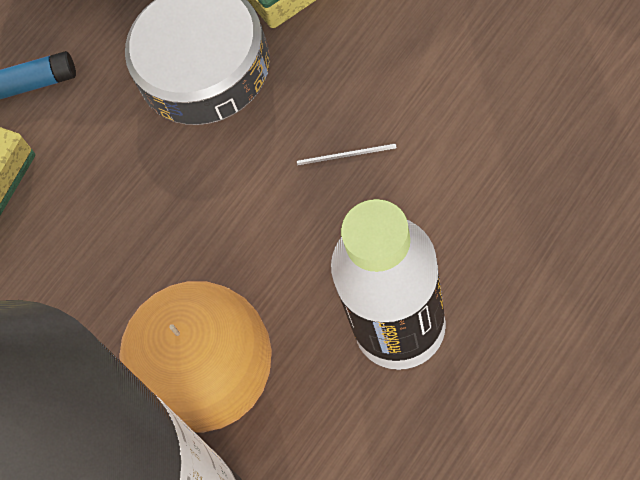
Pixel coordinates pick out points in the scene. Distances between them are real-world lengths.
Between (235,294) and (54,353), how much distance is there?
22.4 centimetres

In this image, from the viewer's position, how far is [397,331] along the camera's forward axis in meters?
0.539

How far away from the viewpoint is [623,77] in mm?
646

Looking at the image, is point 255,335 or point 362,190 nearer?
point 255,335

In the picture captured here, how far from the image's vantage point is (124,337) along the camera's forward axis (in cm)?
56.3

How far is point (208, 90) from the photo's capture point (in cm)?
64.6

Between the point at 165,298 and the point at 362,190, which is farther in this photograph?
the point at 362,190

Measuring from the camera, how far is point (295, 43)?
69.1 centimetres

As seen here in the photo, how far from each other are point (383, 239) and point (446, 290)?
13.1 centimetres

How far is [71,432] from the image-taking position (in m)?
0.344

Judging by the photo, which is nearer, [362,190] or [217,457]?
[217,457]

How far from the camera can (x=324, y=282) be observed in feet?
2.040

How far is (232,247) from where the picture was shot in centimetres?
64.0

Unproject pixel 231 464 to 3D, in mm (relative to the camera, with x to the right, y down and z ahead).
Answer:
(-47, 120, 587)

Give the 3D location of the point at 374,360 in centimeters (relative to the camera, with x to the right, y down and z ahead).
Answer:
(2.9, 6.5, 59.3)

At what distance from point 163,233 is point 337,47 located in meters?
0.160

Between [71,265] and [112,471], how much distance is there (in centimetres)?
30.8

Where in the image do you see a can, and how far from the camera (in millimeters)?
(197, 58), 655 millimeters
